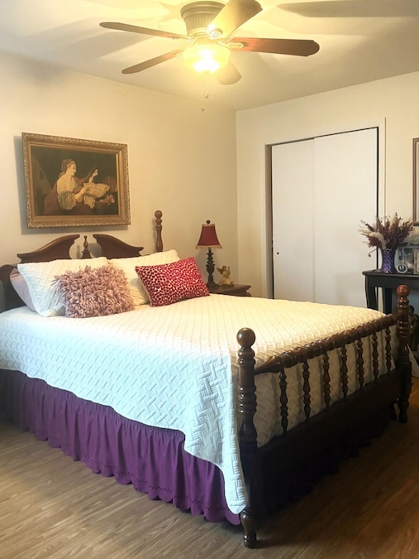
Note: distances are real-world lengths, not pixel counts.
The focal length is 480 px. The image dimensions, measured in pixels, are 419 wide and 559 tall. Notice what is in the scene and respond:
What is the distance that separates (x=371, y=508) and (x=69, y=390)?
1667 mm

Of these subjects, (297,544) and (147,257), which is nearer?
(297,544)

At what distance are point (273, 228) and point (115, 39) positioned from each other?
2678 mm

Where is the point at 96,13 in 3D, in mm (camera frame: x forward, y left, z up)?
(2715, 657, 1540)

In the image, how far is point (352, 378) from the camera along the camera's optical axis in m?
2.68

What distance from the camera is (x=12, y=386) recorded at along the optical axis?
3.24 m

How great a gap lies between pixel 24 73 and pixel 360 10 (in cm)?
237

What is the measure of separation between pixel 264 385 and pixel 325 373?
47 cm

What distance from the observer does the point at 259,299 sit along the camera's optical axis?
3.66m

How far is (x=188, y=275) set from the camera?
3.79 m

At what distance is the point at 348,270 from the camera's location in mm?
4619

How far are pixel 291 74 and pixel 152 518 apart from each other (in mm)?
3380

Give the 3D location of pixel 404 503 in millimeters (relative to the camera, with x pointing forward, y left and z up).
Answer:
(2271, -902, -1035)

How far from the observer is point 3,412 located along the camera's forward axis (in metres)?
3.33

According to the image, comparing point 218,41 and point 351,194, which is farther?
point 351,194

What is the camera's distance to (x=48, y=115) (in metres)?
3.65

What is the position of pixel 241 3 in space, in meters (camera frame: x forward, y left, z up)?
(2.10, -0.14, 1.23)

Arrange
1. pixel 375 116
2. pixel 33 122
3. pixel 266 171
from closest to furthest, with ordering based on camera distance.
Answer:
1. pixel 33 122
2. pixel 375 116
3. pixel 266 171

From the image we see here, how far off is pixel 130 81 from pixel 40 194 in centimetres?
132

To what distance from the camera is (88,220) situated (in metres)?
3.91

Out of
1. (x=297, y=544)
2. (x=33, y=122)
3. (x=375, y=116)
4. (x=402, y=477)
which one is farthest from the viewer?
(x=375, y=116)

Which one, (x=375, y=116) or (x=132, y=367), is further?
(x=375, y=116)

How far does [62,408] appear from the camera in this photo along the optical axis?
2.85m
